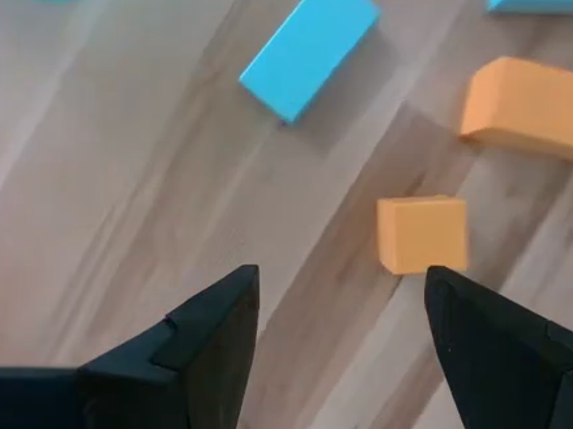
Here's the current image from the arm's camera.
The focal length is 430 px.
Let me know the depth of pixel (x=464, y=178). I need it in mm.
195
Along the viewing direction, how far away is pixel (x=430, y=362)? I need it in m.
0.202
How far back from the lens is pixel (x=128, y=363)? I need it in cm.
6.0
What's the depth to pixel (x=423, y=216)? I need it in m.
0.167
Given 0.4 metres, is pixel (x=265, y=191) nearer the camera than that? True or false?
True
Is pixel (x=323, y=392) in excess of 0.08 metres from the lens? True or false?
True
